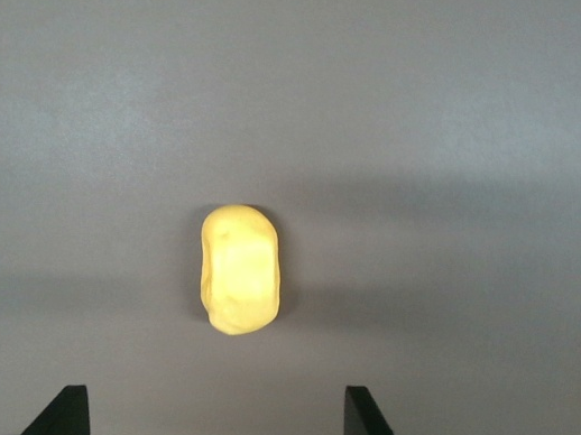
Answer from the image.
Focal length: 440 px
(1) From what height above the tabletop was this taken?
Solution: roughly 328 mm
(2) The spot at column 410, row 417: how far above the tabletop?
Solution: roughly 0 mm
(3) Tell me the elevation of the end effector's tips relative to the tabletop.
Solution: roughly 180 mm
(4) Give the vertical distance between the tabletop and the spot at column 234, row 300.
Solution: roughly 51 mm
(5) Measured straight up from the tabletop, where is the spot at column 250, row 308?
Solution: roughly 50 mm
